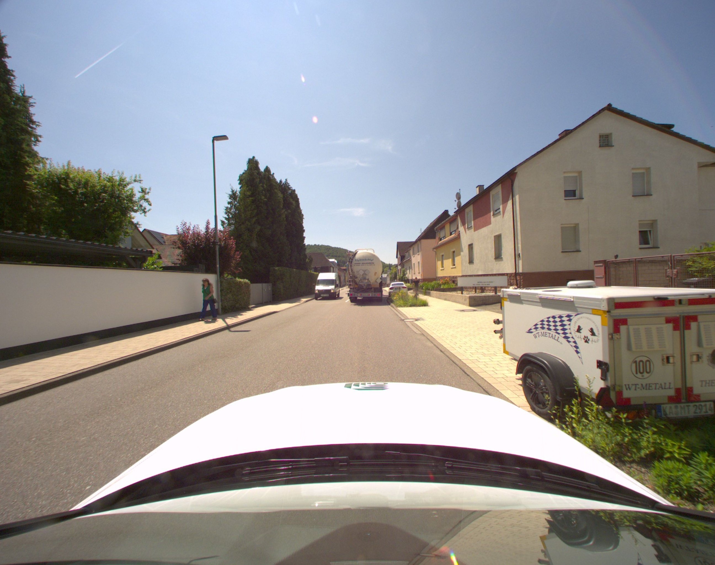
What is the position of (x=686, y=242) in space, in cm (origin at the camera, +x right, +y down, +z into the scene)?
(1691, -197, 1396)

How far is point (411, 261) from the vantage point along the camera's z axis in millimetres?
47618

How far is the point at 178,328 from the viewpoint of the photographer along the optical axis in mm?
8813

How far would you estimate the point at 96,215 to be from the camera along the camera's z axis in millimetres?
11422

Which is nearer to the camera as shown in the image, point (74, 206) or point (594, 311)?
point (594, 311)

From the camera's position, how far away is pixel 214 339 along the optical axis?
303 inches

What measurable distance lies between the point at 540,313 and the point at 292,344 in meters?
5.36

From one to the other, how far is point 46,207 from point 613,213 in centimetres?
2745

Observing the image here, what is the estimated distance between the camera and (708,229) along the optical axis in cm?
1471

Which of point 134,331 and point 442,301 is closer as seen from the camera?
point 134,331

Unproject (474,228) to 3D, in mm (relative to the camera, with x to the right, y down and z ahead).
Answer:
(8401, -3883, 20093)

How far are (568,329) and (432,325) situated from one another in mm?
6188

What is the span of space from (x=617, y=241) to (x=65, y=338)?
2190 centimetres

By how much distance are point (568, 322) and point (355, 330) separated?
6279mm

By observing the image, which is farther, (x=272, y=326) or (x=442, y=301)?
(x=442, y=301)

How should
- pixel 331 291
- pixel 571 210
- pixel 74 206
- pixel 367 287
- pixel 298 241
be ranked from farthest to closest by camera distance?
pixel 298 241 → pixel 331 291 → pixel 367 287 → pixel 571 210 → pixel 74 206

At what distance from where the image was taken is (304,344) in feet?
21.8

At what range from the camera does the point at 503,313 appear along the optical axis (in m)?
3.89

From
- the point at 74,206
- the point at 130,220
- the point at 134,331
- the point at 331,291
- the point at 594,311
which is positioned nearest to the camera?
the point at 594,311

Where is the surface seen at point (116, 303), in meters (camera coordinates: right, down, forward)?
(-6.84, 0.63, 7.43)

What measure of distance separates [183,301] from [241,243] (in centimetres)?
1223

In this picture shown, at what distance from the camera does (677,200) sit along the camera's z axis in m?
14.0

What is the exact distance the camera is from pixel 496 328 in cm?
425
